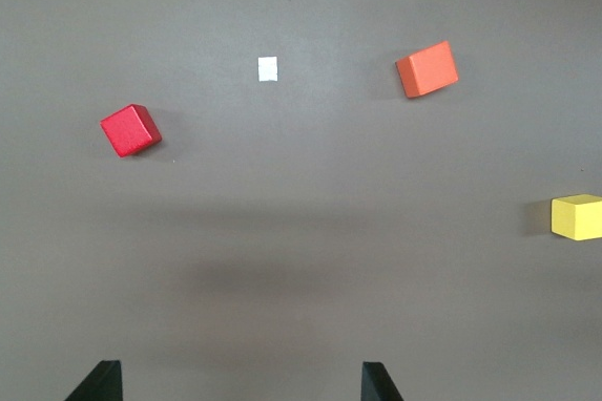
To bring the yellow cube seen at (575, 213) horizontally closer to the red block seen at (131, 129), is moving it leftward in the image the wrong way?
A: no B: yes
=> A
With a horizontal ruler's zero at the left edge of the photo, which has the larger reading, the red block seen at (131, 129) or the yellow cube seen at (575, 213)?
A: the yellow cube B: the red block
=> A
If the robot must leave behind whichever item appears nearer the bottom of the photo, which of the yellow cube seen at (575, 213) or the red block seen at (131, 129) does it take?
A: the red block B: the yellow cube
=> A
